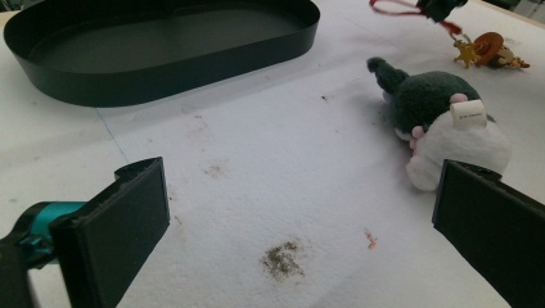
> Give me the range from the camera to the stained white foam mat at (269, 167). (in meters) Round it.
0.20 m or so.
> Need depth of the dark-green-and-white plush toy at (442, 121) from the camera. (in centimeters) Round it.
The camera is 17 cm from the dark-green-and-white plush toy at (442, 121).
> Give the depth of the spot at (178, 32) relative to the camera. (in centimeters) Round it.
It's 30 cm away.
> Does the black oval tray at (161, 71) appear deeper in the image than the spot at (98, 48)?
no
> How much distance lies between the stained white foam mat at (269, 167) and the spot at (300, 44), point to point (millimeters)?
I'd say 161 mm.
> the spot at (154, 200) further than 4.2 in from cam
no
